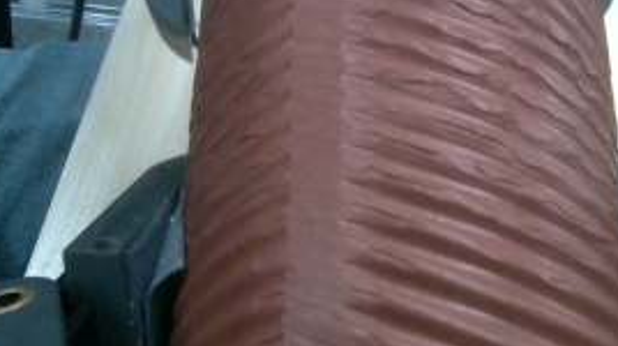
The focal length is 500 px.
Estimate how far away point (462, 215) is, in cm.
5.3
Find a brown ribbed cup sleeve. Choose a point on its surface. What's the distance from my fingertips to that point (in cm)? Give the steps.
Where the fingertips would meet: at (384, 177), depth ≈ 11.2 cm
Brown ribbed cup sleeve: at (409, 294), depth ≈ 5.0 cm
Forward = object depth - fingertip depth = 5.0 - 11.2 = -6.2 cm
Right of the fingertips ≈ -0.2 cm
Down from the fingertips ≈ 0.8 cm
Total distance = √(forward² + right² + down²) = √((-6.2)² + (-0.2)² + 0.8²) = 6.3 cm
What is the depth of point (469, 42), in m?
0.059
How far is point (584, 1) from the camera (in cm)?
7.3
